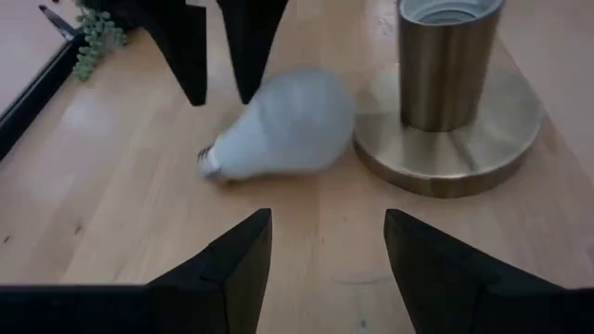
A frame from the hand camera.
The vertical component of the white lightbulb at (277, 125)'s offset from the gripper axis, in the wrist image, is 2.3 centimeters up.
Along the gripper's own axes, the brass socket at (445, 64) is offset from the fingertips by 5.1 centimeters to the right, 5.4 centimeters up and 3.6 centimeters forward.
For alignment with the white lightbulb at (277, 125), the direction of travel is left.
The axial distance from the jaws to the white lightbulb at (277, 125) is 6.2 centimeters.
